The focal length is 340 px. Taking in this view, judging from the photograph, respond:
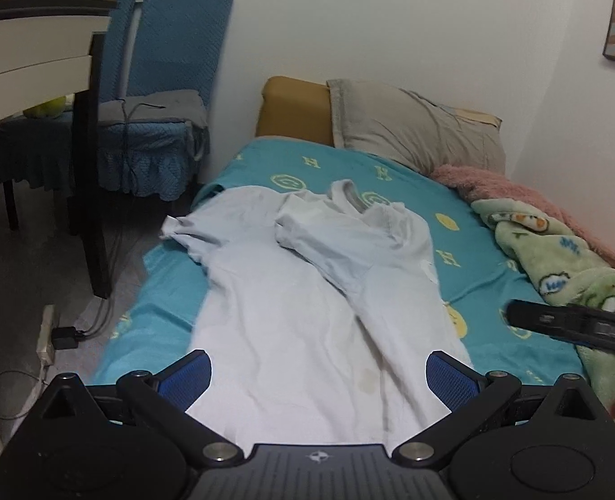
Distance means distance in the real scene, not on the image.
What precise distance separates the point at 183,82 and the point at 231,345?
45.35 inches

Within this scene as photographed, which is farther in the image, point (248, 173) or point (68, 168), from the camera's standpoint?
point (68, 168)

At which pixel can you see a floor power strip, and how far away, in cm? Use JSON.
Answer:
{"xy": [49, 332], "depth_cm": 62.6}

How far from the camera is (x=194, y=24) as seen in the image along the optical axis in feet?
3.255

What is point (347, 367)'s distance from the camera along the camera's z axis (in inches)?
12.57

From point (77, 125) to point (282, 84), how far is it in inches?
28.49

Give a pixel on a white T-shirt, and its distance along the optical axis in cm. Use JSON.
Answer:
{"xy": [312, 300], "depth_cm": 38.6}

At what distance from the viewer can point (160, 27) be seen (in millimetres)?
972

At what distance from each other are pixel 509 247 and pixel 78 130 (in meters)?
1.010

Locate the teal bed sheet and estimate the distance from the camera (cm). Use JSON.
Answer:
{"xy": [487, 270], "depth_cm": 61.8}

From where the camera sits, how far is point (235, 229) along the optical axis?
48.4cm

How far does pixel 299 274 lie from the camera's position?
42.2 cm

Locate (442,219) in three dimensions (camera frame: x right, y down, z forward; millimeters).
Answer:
(335, -79, 792)

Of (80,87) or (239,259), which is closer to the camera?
(239,259)

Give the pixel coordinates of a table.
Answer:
(24,63)

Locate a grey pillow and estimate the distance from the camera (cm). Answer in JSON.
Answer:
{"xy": [415, 125], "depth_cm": 101.1}

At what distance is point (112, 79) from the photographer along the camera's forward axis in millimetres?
1033

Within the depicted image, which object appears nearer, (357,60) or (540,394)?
(540,394)

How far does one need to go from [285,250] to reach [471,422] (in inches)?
16.14

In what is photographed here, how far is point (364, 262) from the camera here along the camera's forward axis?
17.83 inches

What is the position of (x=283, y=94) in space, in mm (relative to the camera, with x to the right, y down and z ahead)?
(-85, -528, 1056)

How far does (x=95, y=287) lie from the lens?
806 mm

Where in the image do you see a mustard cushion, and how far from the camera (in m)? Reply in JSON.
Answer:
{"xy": [293, 109], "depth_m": 1.058}
